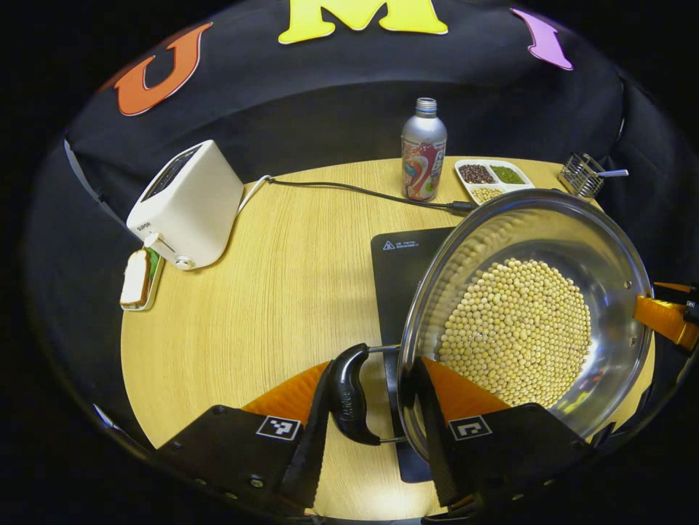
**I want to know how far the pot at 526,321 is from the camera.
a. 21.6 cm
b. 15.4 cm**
b

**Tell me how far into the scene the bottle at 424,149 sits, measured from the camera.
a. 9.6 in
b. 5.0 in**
a

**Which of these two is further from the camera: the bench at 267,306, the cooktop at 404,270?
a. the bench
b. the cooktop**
a

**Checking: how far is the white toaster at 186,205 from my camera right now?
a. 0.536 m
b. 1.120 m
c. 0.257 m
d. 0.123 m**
c

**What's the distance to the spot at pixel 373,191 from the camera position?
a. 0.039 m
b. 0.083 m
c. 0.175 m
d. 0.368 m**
d

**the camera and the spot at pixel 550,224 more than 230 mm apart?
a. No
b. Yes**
a

